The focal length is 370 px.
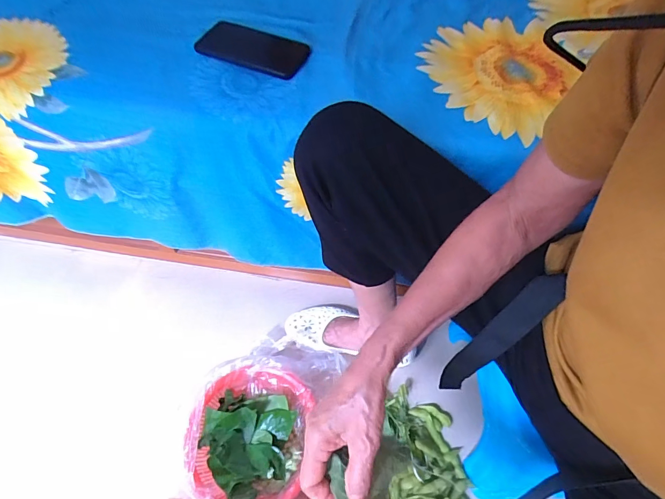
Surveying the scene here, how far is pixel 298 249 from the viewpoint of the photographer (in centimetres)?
65.1

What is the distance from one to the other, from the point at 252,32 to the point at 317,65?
12.5 cm

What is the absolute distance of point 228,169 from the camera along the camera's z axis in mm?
518

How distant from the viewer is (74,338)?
79.0 cm

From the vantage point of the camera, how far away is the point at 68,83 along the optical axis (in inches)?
20.20

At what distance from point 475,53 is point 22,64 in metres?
0.633

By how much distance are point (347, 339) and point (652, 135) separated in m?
0.507

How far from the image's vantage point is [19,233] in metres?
0.826

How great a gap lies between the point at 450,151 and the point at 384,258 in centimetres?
15.0

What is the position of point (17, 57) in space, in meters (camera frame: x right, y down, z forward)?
(-0.450, -0.274, 0.534)

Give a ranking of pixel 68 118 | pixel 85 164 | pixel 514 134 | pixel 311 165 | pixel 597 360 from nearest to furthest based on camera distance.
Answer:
pixel 597 360, pixel 311 165, pixel 514 134, pixel 68 118, pixel 85 164

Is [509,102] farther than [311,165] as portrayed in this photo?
Yes

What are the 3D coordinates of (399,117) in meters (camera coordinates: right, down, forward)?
(0.084, -0.164, 0.466)

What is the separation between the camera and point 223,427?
0.545 metres

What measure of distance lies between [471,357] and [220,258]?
51.4 cm

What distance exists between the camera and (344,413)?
0.308 metres

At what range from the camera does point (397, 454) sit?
353 millimetres

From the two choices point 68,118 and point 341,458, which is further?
point 68,118

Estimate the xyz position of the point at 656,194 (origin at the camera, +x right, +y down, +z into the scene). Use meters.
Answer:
(0.182, -0.031, 0.210)

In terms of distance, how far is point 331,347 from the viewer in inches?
25.73

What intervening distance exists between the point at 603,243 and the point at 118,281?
0.832 m

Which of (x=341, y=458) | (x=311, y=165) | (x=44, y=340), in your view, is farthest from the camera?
(x=44, y=340)
